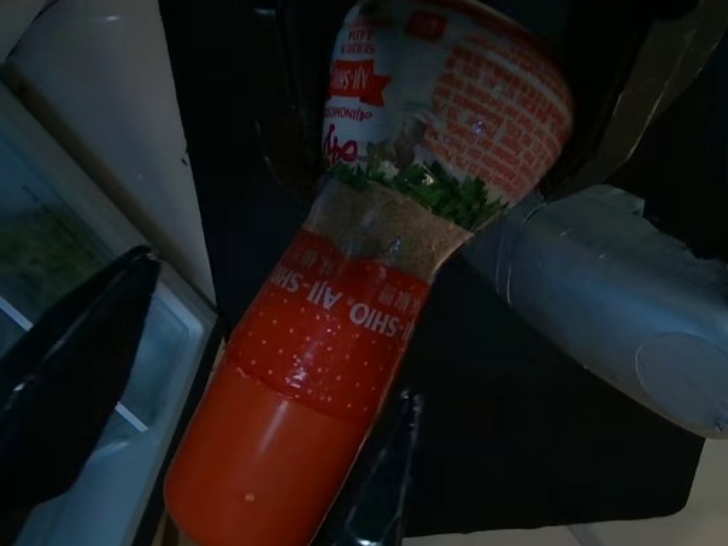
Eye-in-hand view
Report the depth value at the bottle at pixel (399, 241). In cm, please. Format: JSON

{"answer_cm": 7.8}

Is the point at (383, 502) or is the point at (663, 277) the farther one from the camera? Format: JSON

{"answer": "point at (663, 277)"}

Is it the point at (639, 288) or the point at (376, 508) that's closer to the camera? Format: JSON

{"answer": "point at (376, 508)"}

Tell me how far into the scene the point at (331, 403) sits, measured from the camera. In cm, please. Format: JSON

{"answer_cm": 7.7}

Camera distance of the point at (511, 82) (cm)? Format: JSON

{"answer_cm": 7.4}

